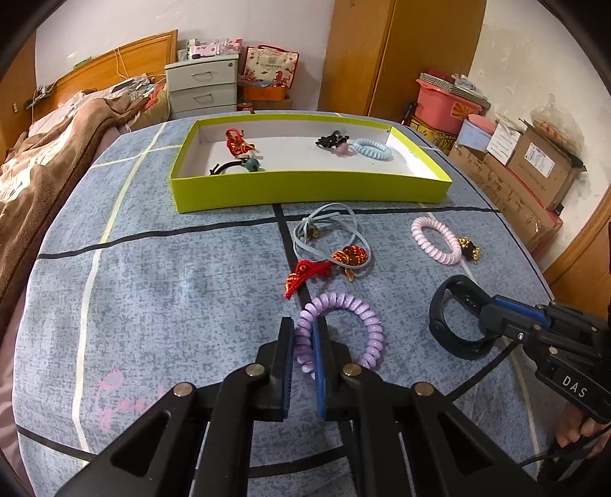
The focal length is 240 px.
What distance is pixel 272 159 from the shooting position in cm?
23.2

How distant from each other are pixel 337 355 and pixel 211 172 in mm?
198

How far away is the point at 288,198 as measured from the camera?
186mm

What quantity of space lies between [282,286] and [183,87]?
1311 mm

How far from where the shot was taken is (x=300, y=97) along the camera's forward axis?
145.4 cm

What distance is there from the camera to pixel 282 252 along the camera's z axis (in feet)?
0.528

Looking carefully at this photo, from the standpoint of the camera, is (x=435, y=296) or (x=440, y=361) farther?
(x=435, y=296)

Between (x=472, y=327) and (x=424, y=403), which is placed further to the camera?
(x=472, y=327)

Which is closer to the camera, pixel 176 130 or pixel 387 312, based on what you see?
pixel 387 312

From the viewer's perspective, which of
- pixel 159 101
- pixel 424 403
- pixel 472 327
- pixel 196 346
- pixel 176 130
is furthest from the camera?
pixel 159 101

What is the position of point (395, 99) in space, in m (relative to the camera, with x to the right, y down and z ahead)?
(0.438, -0.768, 0.847)

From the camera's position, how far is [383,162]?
264 millimetres

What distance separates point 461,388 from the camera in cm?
10.9

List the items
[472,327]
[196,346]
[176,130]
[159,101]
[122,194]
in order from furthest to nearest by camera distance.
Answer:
[159,101]
[176,130]
[122,194]
[472,327]
[196,346]

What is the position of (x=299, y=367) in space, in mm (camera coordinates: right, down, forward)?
(-1, 53, 112)

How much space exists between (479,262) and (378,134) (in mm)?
229

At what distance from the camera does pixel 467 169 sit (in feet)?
1.856

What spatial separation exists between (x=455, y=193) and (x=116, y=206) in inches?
15.49

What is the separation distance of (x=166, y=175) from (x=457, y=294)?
289 millimetres

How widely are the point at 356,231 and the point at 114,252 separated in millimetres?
190

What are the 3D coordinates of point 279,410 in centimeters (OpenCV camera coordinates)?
(-0.7, 4.6, 6.3)

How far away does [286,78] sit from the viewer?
119.1 cm

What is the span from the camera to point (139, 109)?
0.699 m
